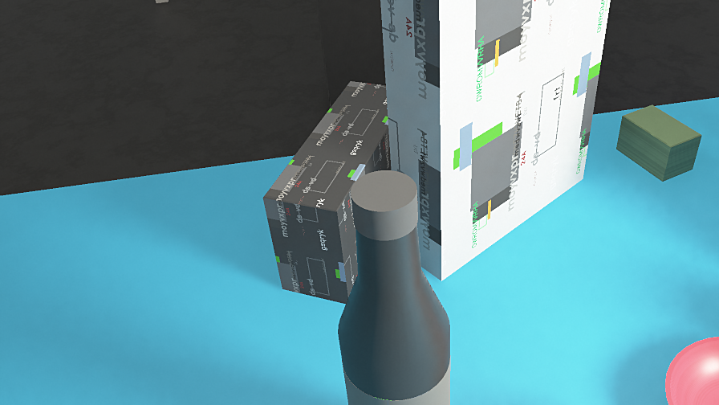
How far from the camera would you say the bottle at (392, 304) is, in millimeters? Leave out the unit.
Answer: 337
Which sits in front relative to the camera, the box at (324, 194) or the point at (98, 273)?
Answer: box at (324, 194)
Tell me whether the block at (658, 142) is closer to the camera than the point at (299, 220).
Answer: No
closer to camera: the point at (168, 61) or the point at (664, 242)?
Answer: point at (664, 242)
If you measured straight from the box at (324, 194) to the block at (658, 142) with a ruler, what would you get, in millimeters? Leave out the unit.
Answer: 333
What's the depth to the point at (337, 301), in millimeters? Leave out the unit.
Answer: 576
